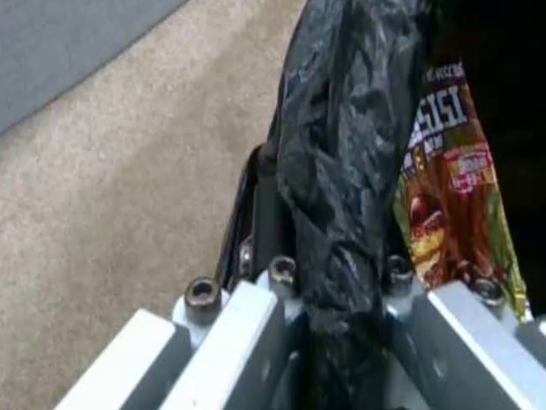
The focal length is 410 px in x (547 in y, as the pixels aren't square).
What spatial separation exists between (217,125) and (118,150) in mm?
119

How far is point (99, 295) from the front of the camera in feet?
1.384

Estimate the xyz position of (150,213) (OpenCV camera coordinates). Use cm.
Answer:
(-13.6, 0.7, 46.1)

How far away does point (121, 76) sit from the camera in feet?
1.714

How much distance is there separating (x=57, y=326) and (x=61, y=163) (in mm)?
142

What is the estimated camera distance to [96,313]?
415 mm

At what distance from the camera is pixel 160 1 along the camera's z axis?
1.742 feet

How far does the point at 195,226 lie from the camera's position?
1.524 ft

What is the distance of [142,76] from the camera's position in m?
0.527

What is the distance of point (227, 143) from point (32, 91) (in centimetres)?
22.5

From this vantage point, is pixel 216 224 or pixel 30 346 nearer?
pixel 30 346

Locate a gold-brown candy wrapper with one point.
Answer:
[454,205]

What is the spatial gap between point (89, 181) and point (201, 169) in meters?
0.125

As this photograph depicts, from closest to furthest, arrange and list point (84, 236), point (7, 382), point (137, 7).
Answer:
1. point (7, 382)
2. point (84, 236)
3. point (137, 7)

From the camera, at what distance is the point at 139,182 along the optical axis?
1.553 feet

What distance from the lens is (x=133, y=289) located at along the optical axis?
42.9cm

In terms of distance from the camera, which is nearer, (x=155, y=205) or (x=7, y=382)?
(x=7, y=382)

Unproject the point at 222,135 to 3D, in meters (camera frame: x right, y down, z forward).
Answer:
(-0.063, -0.065, 0.513)
